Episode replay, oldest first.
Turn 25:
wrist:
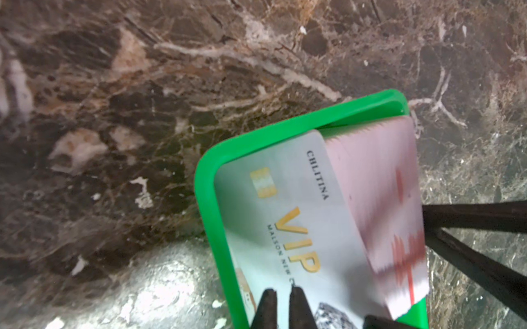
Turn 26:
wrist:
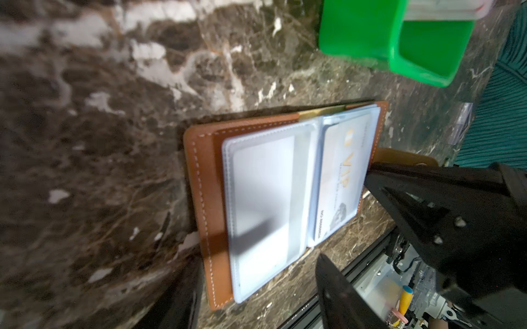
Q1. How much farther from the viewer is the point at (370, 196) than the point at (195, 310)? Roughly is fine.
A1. The gap is 5 inches.

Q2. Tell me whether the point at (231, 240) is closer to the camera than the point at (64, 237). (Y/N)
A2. N

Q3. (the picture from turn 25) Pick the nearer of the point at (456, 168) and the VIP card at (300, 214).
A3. That would be the VIP card at (300, 214).

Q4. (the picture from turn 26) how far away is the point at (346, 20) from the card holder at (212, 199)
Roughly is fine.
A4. approx 4 inches

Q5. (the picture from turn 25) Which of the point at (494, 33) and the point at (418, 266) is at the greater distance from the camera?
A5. The point at (494, 33), it's more distant.

